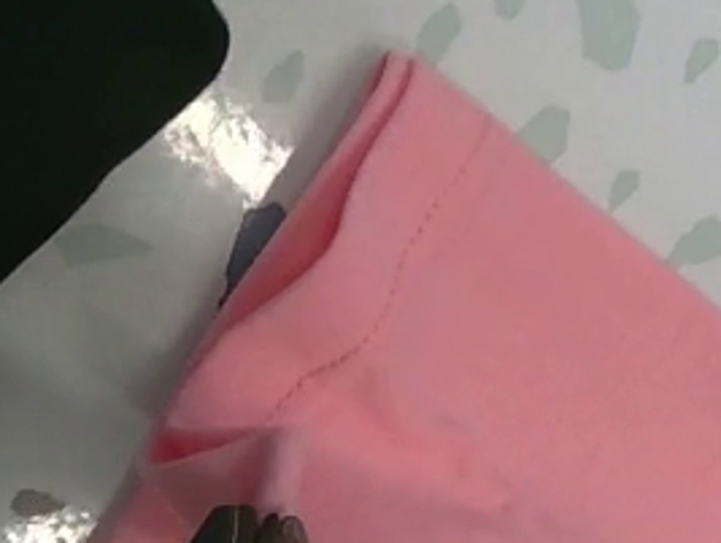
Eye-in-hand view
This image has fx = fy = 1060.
depth of the spot at pixel x=155, y=387	17.9 centimetres
the spot at pixel x=22, y=476 depth	17.3 centimetres
the spot at pixel x=120, y=274 camera depth	17.4 centimetres
estimated depth of the spot at pixel x=490, y=122	19.1 centimetres
closer to viewer the spot at pixel x=560, y=271 vs the spot at pixel x=39, y=298	the spot at pixel x=39, y=298
the spot at pixel x=22, y=476 ↔ the spot at pixel x=39, y=298 distance	3.1 centimetres
